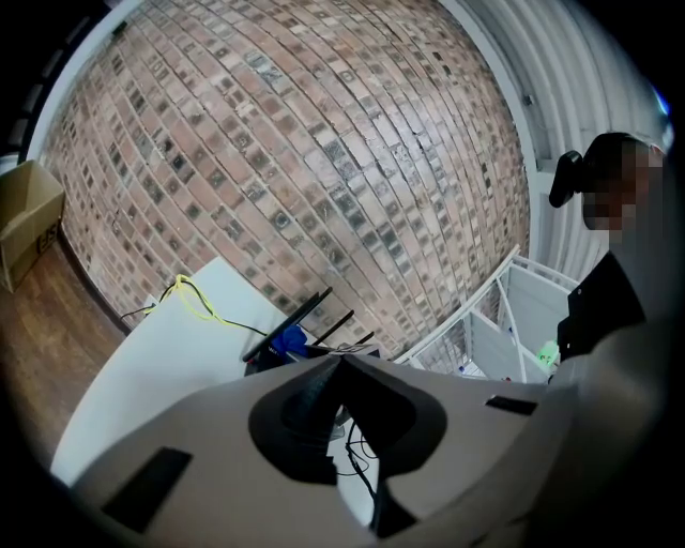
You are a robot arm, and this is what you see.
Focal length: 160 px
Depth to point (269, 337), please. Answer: Roughly 0.271 meters from the viewpoint.
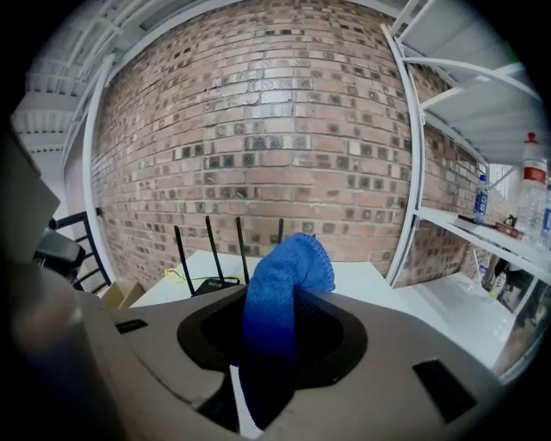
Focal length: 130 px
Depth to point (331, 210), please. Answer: Roughly 0.479 meters from the viewpoint.
